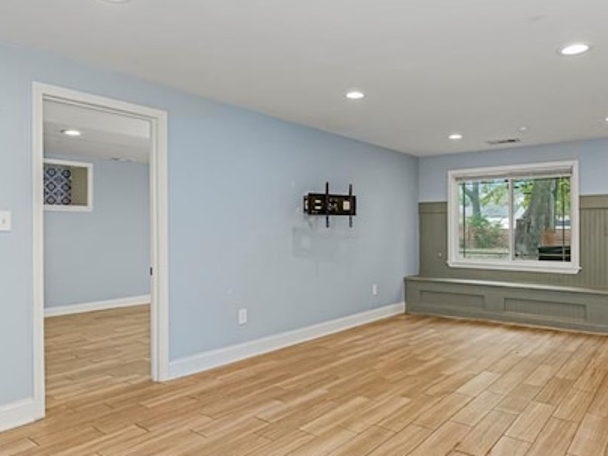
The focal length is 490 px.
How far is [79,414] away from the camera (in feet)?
10.6

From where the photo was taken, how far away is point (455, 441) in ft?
9.07

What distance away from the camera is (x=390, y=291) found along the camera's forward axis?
6585 millimetres

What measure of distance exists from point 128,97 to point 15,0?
121 centimetres

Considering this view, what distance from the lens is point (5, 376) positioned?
297 cm

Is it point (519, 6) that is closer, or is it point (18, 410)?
point (519, 6)

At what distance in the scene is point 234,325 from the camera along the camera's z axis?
14.4 feet

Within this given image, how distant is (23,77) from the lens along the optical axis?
9.77 ft

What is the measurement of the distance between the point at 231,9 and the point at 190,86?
1.46 m

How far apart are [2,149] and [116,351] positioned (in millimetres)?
2580

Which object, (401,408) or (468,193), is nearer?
(401,408)

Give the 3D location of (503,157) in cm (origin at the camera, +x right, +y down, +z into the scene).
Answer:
(270, -96, 645)

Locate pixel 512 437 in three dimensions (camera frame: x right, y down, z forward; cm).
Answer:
(119, 118, 281)

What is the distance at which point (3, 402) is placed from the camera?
2.97 metres

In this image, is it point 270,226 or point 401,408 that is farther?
point 270,226

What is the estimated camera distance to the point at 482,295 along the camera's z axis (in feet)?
20.1

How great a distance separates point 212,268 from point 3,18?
2330mm

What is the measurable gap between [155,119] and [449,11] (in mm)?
2332

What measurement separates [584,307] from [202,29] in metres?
5.04

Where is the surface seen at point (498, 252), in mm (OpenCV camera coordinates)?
(2699, 324, 6671)

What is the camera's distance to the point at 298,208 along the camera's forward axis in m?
5.07

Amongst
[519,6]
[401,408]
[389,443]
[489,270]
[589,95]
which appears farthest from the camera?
[489,270]

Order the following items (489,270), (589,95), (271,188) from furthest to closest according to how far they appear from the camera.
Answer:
1. (489,270)
2. (271,188)
3. (589,95)
